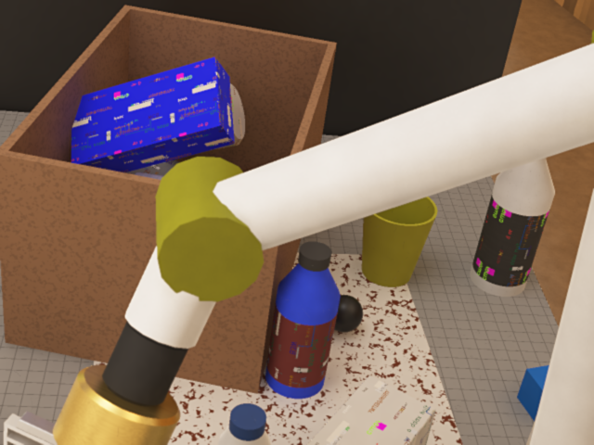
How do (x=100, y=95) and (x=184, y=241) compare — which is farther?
(x=100, y=95)

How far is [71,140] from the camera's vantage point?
1030 mm

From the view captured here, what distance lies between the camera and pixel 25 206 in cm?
87.7

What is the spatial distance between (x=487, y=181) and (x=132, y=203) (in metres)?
0.663

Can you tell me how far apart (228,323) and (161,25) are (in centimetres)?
42.8

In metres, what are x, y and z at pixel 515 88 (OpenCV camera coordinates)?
(0.109, -0.067, 0.484)

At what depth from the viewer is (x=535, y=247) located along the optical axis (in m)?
1.121

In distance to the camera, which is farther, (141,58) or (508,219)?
(141,58)

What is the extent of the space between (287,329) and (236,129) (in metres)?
0.311

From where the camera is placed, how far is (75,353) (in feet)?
3.168

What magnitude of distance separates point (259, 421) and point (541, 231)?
0.474 m

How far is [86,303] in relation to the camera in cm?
92.8

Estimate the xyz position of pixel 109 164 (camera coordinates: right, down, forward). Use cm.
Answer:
(-19.6, -6.1, 100.9)

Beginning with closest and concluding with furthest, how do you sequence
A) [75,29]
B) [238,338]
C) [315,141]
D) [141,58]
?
[238,338] < [315,141] < [141,58] < [75,29]

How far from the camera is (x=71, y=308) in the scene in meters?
0.934

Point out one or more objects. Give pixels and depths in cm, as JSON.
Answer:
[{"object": "bottle", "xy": [512, 229], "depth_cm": 109.4}, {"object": "box", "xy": [155, 119], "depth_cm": 99.3}]

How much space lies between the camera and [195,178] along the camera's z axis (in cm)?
57.4

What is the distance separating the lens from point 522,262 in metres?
1.121
